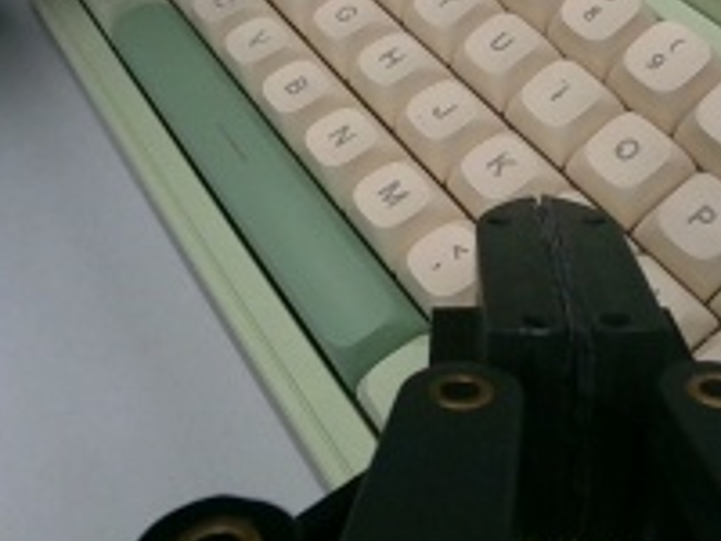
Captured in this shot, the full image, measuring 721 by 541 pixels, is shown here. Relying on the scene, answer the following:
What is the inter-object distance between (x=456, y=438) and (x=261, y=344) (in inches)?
3.60

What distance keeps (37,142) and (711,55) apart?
0.178 meters

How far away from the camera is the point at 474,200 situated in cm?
14.5

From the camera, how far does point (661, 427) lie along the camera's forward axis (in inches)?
2.53

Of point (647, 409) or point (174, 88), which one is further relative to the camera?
point (174, 88)

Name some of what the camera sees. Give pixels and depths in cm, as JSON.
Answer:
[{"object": "keyboard", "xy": [719, 52], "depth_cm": 14.3}]

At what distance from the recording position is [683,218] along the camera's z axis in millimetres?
128

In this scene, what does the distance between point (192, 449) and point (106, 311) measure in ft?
0.142

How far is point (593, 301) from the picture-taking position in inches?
2.92

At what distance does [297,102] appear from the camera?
167 millimetres

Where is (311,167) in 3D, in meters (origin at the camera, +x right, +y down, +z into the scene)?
(-0.009, -0.021, 0.162)

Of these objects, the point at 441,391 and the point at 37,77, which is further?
the point at 37,77

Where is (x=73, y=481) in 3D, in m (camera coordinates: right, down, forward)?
(-0.058, 0.043, 0.174)

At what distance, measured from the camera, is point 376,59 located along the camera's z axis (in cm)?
16.6

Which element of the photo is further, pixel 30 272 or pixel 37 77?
pixel 37 77

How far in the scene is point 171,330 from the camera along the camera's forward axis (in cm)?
18.5

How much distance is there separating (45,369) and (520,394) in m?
0.148

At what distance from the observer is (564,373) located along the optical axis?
7.2cm
